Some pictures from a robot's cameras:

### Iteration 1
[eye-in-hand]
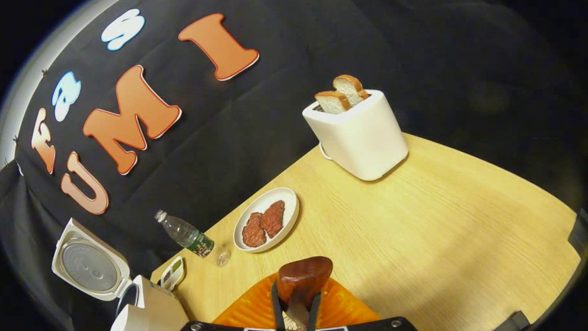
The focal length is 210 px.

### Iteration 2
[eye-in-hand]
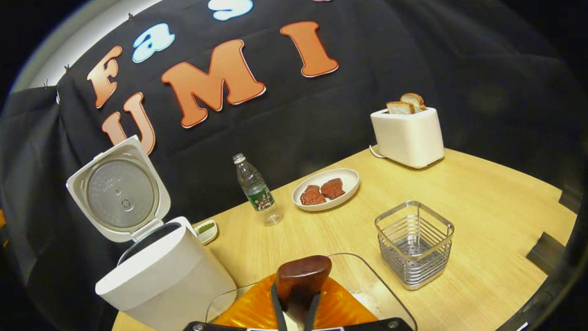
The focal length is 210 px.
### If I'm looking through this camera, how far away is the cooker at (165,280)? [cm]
20.6 cm

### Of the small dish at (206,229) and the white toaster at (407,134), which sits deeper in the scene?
The small dish

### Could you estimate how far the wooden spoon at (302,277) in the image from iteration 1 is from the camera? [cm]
9.2 cm

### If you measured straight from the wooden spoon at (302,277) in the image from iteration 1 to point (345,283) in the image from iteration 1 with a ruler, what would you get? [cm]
19.8 cm

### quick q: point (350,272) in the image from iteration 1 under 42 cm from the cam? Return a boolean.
True

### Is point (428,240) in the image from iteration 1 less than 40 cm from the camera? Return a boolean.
True

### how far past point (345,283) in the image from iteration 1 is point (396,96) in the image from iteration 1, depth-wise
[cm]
47.9 cm

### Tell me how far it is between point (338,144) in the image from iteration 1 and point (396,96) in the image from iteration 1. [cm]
54.9 cm

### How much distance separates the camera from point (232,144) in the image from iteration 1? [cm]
66.4 cm

